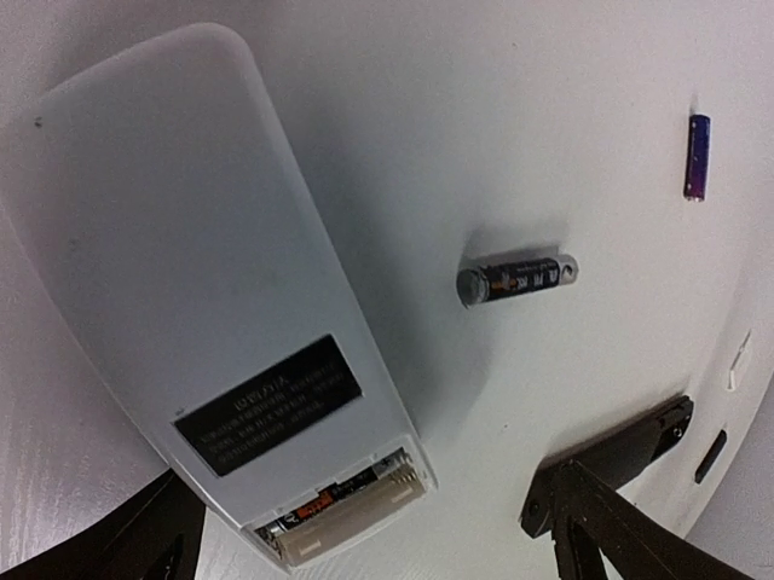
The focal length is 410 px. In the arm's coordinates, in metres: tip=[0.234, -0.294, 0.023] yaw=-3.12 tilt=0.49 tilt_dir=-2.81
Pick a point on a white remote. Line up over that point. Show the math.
White remote: at (206, 302)
Where the gripper would land: (366, 482)
Gap right in the picture: about -0.031 m
Gap up in the picture: about 0.055 m
Picture right, in the arm's axes = (cos(yaw), sin(yaw)) = (cos(-3.12), sin(-3.12)) = (-1.000, -0.022)
Picture up, in the arm's axes = (-sin(yaw), cos(yaw)) = (0.022, -1.000)
Move = gap right * picture right + gap up * picture up = -0.031 * (-1.000, -0.022) + 0.055 * (0.022, -1.000) = (0.032, -0.054) m
New position = tip + move = (0.234, -0.294) + (0.032, -0.054) = (0.266, -0.348) m
Distance to move = sqrt(0.032^2 + (-0.054)^2) = 0.063 m
Lined up to begin with (within 0.02 m)? 0.063 >= 0.02, so no
